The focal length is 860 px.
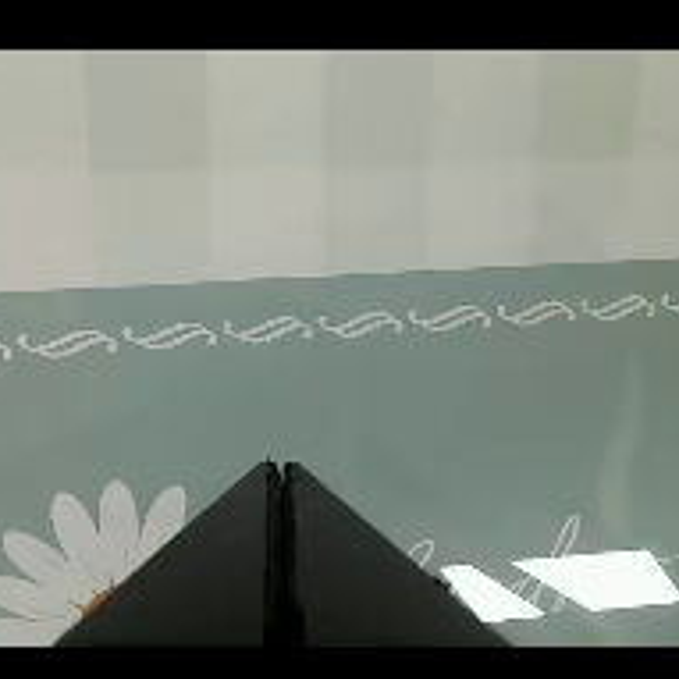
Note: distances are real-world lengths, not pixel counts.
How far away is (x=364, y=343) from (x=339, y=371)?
0.014 meters

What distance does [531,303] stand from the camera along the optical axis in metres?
0.334

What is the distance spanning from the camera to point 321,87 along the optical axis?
0.293 meters

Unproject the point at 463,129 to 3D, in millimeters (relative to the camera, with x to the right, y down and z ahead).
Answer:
(44, -75, 310)

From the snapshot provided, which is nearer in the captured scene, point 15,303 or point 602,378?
point 15,303

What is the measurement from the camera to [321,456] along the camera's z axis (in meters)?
0.326

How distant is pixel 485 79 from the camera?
12.12 inches

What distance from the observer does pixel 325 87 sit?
29.3 centimetres

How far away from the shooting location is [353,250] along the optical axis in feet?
1.018

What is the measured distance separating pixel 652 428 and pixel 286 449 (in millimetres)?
156

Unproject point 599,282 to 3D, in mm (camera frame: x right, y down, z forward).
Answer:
(101, -22, 340)

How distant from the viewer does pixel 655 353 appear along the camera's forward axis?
13.96 inches

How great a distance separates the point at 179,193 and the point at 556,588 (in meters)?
0.230

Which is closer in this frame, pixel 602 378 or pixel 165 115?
pixel 165 115

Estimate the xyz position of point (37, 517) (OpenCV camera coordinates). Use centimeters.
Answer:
(-10.9, 6.4, 30.2)

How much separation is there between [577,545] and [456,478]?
0.220 ft

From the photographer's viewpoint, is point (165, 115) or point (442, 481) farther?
point (442, 481)

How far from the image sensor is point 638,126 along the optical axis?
1.075 feet

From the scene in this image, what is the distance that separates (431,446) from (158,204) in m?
0.141

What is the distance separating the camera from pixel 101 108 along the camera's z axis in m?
0.275

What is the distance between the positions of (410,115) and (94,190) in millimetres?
112
